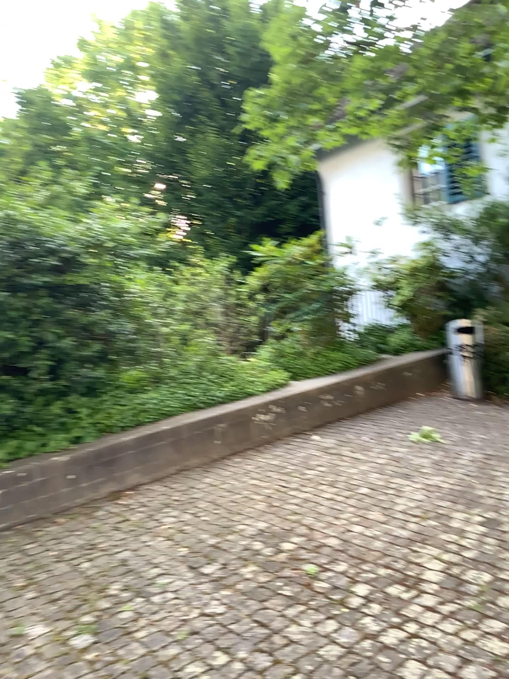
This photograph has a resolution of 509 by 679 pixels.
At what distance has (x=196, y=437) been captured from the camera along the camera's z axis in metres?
4.95

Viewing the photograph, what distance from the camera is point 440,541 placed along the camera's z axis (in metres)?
2.82

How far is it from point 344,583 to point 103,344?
299 cm

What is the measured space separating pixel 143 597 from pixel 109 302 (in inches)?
106

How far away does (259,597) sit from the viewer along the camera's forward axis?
2.46 m

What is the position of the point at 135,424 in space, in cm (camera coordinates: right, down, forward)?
(-101, 79, 480)

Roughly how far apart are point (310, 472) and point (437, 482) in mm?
912

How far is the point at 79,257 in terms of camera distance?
4277 mm

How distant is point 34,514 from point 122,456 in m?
0.92

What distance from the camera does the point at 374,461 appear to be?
4.23 meters

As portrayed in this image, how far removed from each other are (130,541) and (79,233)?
2236 mm

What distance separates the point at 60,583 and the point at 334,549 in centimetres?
135

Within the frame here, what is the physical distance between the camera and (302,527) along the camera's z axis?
3146 mm

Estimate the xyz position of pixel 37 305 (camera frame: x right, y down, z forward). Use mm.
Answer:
(-1577, -197, 4113)

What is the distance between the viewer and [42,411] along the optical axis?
14.3 feet

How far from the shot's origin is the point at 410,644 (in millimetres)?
2043

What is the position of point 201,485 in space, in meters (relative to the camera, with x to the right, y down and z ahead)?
(-0.37, 1.10, 4.04)

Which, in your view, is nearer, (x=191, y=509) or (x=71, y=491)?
(x=191, y=509)

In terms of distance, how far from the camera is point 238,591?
2.52m
